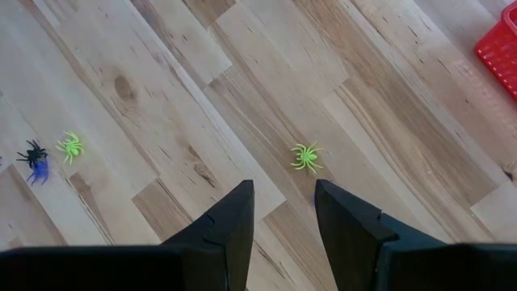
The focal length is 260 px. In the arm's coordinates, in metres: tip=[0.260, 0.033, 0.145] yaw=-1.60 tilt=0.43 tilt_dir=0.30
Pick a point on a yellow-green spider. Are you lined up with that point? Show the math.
Yellow-green spider: pixel (307, 156)
Spot straight below the gripper: (296, 171)
Gap right in the image ≈ 0.011 m
Gap up in the image ≈ 0.015 m
Image right, in the arm's axes = (cos(yaw), sin(yaw)) = (cos(-1.60), sin(-1.60)) = (-0.029, -1.000)
Image up, in the arm's axes = (-sin(yaw), cos(yaw)) = (1.000, -0.029)
Move = gap right * image right + gap up * image up = 0.011 * (-0.029, -1.000) + 0.015 * (1.000, -0.029) = (0.015, -0.011) m
New position = tip + move = (0.260, 0.033) + (0.015, -0.011) = (0.275, 0.022) m
Length of the move = sqrt(0.015^2 + (-0.011)^2) = 0.019 m
Lined up (within 0.02 m)? 0.019 < 0.02, so yes
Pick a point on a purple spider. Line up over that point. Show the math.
Purple spider: pixel (39, 170)
Spot straight below the gripper: (296, 171)
Gap right in the image ≈ -0.288 m
Gap up in the image ≈ -0.001 m
Image right, in the arm's axes = (cos(yaw), sin(yaw)) = (cos(-1.60), sin(-1.60)) = (-0.029, -1.000)
Image up, in the arm's axes = (-sin(yaw), cos(yaw)) = (1.000, -0.029)
Move = gap right * image right + gap up * image up = -0.288 * (-0.029, -1.000) + (-0.001) * (1.000, -0.029) = (0.007, 0.288) m
New position = tip + move = (0.260, 0.033) + (0.007, 0.288) = (0.267, 0.321) m
Length of the move = sqrt(0.007^2 + 0.288^2) = 0.288 m
Already lined up (within 0.02 m)? 0.288 >= 0.02, so no
